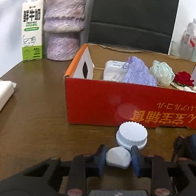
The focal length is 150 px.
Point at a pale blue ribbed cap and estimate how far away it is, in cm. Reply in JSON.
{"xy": [132, 136], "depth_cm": 17.6}
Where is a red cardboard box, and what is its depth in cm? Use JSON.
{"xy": [112, 102], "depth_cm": 17.6}
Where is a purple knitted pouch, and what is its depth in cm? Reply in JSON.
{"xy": [138, 72], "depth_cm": 27.7}
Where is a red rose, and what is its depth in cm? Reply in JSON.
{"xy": [183, 78], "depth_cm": 34.9}
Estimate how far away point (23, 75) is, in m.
0.313
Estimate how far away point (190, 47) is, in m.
0.484
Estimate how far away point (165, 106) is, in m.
0.193
